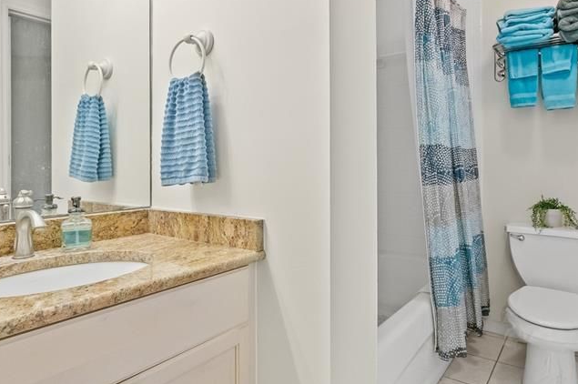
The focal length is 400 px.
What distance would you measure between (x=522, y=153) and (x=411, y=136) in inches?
36.0

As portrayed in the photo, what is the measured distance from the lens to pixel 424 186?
67.5 inches

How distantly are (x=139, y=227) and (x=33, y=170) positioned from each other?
1.24ft

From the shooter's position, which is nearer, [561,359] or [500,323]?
[561,359]

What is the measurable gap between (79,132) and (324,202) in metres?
0.88

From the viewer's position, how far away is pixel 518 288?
7.60 ft

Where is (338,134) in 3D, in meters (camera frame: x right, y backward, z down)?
(0.14, -1.06, -0.16)

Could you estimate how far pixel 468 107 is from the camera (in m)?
2.13

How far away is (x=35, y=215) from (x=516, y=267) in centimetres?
220

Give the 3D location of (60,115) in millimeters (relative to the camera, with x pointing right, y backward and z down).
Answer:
(-723, -1325, -251)

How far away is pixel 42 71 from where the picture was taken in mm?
1276

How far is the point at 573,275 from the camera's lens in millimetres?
1964

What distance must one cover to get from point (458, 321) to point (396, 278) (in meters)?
0.36

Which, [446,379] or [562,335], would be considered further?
[446,379]

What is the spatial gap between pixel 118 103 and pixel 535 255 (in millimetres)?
2133

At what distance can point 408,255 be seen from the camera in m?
2.02

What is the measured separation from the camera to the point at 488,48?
2296mm

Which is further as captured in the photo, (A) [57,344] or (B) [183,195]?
(B) [183,195]

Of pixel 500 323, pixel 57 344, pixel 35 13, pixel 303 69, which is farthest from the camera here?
pixel 500 323

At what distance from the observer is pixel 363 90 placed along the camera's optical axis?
1.17m

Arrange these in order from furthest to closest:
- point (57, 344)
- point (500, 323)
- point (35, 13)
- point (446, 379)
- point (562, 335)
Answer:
point (500, 323) → point (446, 379) → point (562, 335) → point (35, 13) → point (57, 344)

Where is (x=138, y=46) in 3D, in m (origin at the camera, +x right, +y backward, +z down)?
(-0.55, -1.48, -0.54)

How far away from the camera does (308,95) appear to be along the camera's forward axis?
1.05 m
